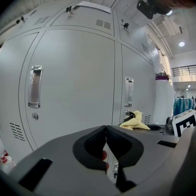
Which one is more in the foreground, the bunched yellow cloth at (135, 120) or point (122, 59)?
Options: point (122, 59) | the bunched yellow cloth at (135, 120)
the bunched yellow cloth at (135, 120)
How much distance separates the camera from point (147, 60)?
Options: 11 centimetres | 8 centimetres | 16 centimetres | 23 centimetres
23 centimetres
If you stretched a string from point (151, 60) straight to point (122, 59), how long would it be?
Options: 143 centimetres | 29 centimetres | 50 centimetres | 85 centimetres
29 centimetres
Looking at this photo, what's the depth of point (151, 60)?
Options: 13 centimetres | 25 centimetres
25 centimetres
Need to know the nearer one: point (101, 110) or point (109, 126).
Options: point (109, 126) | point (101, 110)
point (109, 126)
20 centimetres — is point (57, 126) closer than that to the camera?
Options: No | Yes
Yes
